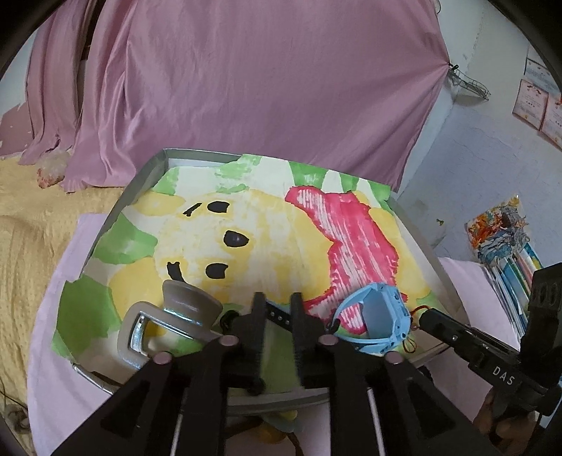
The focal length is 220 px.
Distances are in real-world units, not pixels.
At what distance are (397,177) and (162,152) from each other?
1182 mm

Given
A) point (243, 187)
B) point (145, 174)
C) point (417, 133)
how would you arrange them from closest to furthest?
point (145, 174) < point (243, 187) < point (417, 133)

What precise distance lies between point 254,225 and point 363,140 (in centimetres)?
87.2

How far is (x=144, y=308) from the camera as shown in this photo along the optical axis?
9.5cm

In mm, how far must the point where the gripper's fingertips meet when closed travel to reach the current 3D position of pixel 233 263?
60

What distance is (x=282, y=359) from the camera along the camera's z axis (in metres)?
0.130

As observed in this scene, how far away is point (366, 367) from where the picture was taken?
6.6cm

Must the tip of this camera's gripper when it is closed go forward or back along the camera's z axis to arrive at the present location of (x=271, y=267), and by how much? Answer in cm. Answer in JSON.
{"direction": "forward", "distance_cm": 5.3}

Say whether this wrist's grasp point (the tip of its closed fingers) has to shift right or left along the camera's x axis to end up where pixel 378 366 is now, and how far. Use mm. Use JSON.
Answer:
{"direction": "right", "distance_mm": 38}

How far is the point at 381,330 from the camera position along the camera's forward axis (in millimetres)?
141

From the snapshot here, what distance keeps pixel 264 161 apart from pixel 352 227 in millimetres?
139

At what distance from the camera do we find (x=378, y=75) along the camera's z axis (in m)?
0.638

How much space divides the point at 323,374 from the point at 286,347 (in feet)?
0.244

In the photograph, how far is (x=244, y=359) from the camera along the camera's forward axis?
72mm

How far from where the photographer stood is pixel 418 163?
42.40 inches

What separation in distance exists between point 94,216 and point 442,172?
144.9cm

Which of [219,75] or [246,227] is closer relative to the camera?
[246,227]

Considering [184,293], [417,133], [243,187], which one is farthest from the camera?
[417,133]

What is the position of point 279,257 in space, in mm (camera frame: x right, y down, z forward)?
(1, 12, 194)

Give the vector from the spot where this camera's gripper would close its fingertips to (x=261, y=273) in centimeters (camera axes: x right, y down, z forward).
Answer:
(-1.3, -1.1, 4.5)

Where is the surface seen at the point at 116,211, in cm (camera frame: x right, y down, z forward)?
(-12.9, -2.7, 13.7)

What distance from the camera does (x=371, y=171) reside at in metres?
0.982

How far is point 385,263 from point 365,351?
5.48 inches

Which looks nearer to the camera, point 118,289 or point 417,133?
point 118,289

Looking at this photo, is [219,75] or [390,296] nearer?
[390,296]

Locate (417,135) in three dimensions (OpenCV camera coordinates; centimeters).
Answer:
(74.3, -58.2, 86.6)

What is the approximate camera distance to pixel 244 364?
69 millimetres
